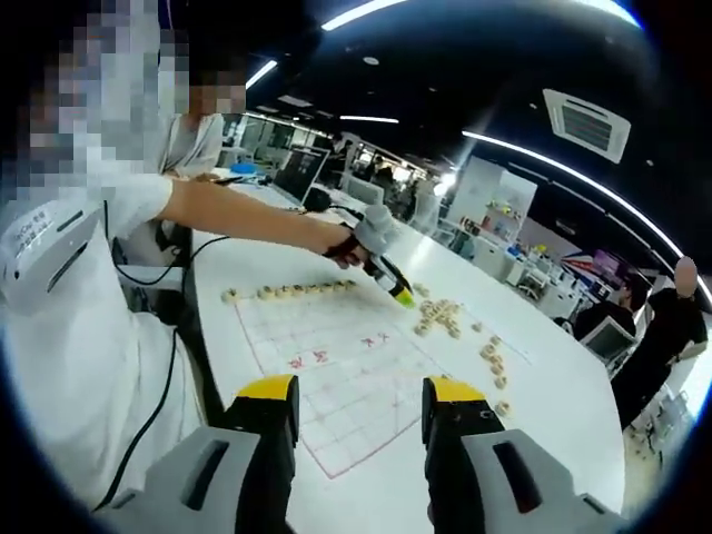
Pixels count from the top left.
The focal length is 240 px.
### which is nearer, the surface at (546, 313) or the surface at (495, 235)
The surface at (546, 313)

### Depth of the surface at (246, 128) from the viewer, in feet?
Around 14.1 feet

### The surface at (427, 296) farther than the surface at (456, 342) by, in feet?
Around 0.5 feet

### Compared with the surface at (314, 397), is the surface at (385, 167) closer to the camera? Write 1 for yes and 0 for no.
0

### Next, the distance between the surface at (314, 397) and the surface at (495, 235). In feet, please.
Around 13.7 feet

